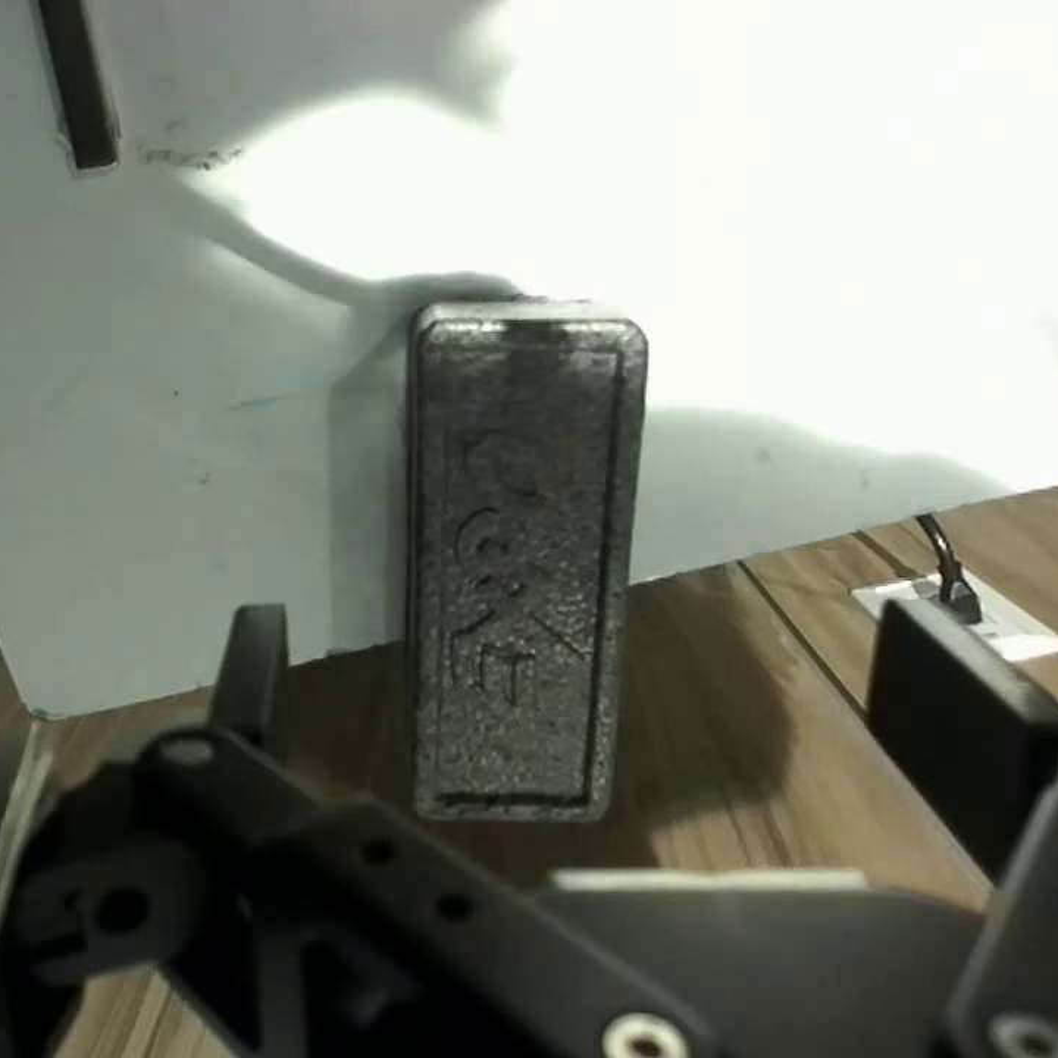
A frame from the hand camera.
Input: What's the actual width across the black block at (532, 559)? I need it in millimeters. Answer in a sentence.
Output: The span of the black block at (532, 559) from edge to edge is 49 millimeters.
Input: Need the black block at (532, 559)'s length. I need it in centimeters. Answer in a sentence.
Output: The physical length of the black block at (532, 559) comes to roughly 12.4 centimeters.
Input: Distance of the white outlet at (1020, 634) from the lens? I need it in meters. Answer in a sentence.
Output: The range from the camera to the white outlet at (1020, 634) is 0.709 meters.
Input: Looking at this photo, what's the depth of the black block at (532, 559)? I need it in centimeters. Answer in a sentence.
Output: The distance from the camera to the black block at (532, 559) is 24.2 centimeters.
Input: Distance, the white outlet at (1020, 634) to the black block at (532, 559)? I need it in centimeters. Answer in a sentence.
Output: The segment joining the white outlet at (1020, 634) and the black block at (532, 559) has a length of 60.6 centimeters.
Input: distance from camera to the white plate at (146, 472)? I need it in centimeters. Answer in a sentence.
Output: The white plate at (146, 472) is at a depth of 27.7 centimeters.
